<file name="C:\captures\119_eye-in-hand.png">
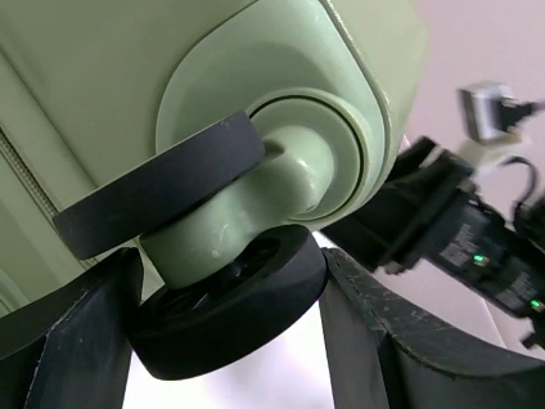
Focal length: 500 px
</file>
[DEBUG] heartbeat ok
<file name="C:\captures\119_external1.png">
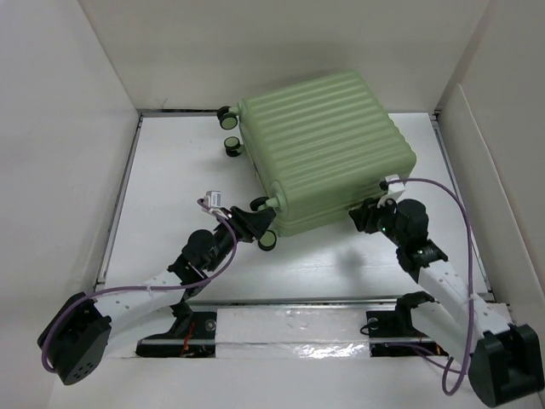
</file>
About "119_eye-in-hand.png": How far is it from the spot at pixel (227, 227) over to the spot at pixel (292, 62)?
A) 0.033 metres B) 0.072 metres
B)
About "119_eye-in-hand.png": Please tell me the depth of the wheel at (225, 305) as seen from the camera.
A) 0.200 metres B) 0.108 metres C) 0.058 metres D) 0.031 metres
B)
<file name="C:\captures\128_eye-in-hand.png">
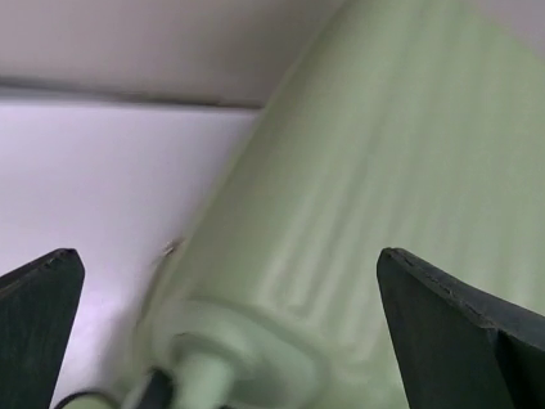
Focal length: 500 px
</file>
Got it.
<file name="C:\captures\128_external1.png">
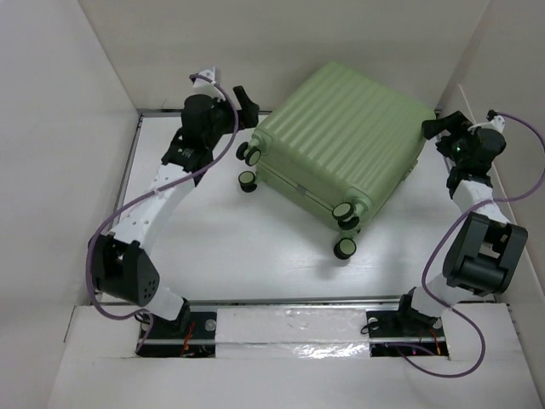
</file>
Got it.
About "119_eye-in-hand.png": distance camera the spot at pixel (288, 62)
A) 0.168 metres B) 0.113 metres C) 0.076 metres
A)
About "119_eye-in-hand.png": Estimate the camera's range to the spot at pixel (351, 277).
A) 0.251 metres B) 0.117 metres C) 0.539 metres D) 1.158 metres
B)
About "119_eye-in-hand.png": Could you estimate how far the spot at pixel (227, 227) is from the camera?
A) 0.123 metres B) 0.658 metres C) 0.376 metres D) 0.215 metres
A)
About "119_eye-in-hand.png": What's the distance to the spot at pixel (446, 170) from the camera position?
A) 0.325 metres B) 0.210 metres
A)
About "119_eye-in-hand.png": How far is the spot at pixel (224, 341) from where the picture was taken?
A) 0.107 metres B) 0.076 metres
A)
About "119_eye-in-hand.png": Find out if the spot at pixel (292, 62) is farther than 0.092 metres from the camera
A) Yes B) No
A)
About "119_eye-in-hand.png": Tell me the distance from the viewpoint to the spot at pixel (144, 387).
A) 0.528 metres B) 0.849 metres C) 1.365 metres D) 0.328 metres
D)
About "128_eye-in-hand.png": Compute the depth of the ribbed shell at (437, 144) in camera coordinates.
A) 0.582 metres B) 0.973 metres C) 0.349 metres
C)
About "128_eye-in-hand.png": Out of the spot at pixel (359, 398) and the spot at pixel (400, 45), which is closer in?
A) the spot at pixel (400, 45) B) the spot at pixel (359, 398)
B)
